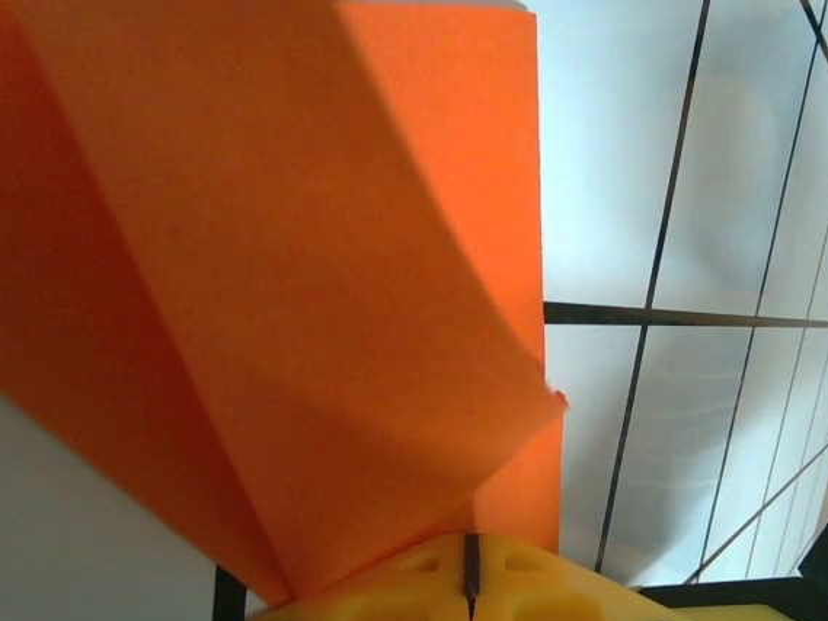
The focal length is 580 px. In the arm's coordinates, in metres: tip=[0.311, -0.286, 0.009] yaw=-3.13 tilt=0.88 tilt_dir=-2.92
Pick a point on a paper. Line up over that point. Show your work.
Paper: at (336, 291)
Where the gripper would land: (458, 554)
Offset right in the image: about -0.021 m
Offset up in the image: about 0.048 m
Image right, in the arm's axes = (cos(yaw), sin(yaw)) = (cos(-3.13), sin(-3.13)) = (-1.000, -0.012)
Image up, in the arm's axes = (-sin(yaw), cos(yaw)) = (0.012, -1.000)
Move = offset right * image right + offset up * image up = -0.021 * (-1.000, -0.012) + 0.048 * (0.012, -1.000) = (0.022, -0.048) m
Goal = tip + move = (0.311, -0.286) + (0.022, -0.048) = (0.333, -0.334) m
Length of the move = sqrt(0.022^2 + (-0.048)^2) = 0.053 m
Lined up already (within 0.02 m)? 0.053 >= 0.02, so no
